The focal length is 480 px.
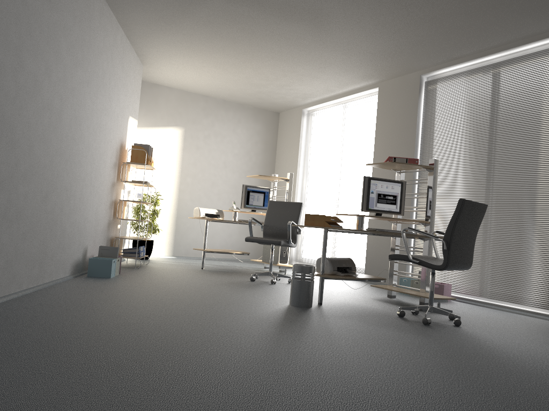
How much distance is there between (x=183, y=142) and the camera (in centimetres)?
849

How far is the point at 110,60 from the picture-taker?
18.2 ft

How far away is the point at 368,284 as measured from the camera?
661 centimetres

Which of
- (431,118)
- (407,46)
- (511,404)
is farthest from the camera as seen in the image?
(431,118)

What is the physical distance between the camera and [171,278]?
5479 mm

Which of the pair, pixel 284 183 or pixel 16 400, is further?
pixel 284 183

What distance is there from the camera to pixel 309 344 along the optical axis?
2878 millimetres

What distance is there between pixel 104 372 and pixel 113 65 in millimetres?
4539

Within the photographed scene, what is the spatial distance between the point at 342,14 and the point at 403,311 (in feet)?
10.2

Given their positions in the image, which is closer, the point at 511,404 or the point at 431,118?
the point at 511,404

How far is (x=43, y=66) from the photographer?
375 centimetres

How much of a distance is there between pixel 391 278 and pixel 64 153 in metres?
3.67

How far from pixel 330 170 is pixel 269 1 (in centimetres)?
385

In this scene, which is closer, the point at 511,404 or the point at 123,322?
the point at 511,404

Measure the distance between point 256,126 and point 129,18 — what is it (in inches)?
157

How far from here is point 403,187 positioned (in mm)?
5161

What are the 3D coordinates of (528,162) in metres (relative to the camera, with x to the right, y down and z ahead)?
(2.75, -0.46, 5.13)

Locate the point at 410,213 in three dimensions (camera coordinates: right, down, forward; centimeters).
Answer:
(183, 10, 640)

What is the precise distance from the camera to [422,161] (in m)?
6.39

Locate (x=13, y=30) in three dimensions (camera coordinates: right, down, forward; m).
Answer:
(-1.77, -1.18, 3.22)

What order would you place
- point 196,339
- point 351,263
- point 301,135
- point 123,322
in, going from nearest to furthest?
point 196,339 < point 123,322 < point 351,263 < point 301,135

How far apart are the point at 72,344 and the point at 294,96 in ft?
21.4

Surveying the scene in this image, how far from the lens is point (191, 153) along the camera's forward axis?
8569 millimetres
